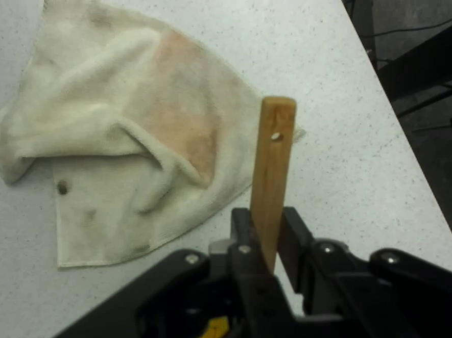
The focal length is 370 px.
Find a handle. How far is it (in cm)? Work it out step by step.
Position in the image: (271, 158)
Endpoints: (252, 182), (285, 186)
Size in pixels = √((285 − 252)² + (186 − 182)²) = 33 px
True size ≈ 1.4 cm
Distance = focal length × true size / size in pixels = 370 × 1.4 / 33 = 15.7 cm
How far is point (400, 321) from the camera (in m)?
0.09
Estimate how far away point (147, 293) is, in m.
0.10
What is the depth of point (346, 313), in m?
0.09
